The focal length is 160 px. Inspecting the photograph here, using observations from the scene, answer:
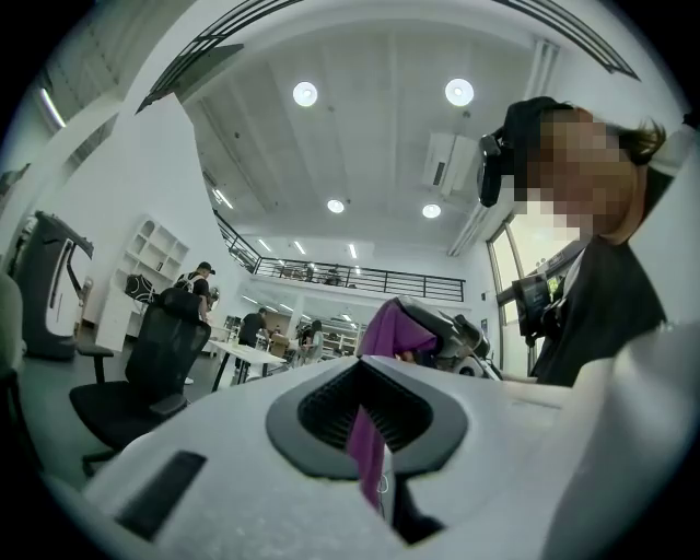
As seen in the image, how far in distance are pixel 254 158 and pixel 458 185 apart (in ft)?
20.059

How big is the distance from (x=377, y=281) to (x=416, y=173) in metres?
3.674

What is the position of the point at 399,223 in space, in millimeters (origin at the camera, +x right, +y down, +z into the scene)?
(1602, -1937, 5735)

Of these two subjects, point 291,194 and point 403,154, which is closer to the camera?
point 403,154

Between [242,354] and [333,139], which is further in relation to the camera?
[333,139]

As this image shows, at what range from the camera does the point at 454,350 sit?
183 mm

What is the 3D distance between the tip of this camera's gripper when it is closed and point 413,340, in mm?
95

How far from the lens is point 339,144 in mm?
3693

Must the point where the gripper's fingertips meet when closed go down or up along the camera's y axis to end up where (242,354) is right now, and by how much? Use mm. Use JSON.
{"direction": "down", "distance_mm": 798}

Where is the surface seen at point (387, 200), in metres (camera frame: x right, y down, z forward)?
(1.059, -2.519, 5.115)

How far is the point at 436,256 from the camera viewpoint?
5.811m

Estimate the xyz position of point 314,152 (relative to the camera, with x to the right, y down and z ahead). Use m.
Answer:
(-1.155, -3.494, 3.922)

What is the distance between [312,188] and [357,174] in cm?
159.1

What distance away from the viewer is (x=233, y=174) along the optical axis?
171.19 inches

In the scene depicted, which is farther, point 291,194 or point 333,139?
point 291,194

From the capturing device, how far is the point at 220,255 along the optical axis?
3.166 m

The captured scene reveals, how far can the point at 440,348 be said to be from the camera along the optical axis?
19.1 centimetres

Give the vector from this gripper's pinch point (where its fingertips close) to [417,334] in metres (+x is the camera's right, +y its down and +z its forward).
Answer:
(0.065, 0.014, 0.072)

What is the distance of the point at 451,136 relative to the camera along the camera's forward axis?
9.169ft

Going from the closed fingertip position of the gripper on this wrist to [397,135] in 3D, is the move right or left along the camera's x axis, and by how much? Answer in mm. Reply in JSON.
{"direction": "right", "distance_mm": 1032}

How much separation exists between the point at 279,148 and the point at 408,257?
5618 millimetres

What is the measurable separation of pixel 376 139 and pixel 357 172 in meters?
1.116

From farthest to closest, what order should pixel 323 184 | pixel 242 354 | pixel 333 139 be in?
pixel 323 184
pixel 333 139
pixel 242 354

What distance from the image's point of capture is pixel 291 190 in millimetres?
5120

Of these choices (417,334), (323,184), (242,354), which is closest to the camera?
(417,334)

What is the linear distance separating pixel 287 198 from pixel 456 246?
630.0cm

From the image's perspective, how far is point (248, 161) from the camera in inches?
160.41
